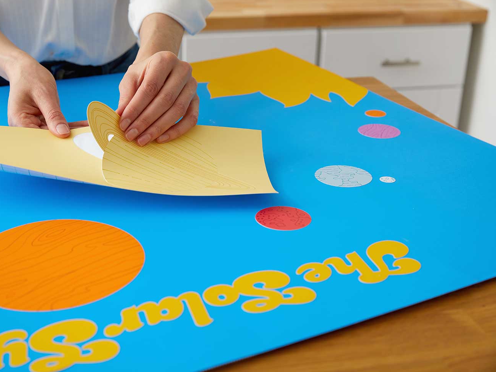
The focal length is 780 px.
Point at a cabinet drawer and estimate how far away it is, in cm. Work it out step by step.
Pixel: (399, 54)
Edges: (320, 51), (467, 56)
Span in the image = √((467 - 320)² + (56 - 51)²) = 147 px
Real span ≈ 38.6 cm
Depth = focal length · real span / span in the image = 780 · 38.6 / 147 = 204.8 cm
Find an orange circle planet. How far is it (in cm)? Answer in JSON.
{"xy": [51, 265], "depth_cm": 75.8}
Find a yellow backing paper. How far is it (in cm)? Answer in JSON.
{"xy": [126, 158], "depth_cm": 90.4}
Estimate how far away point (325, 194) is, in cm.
87.0
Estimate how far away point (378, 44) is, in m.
2.040
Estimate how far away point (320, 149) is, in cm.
97.6
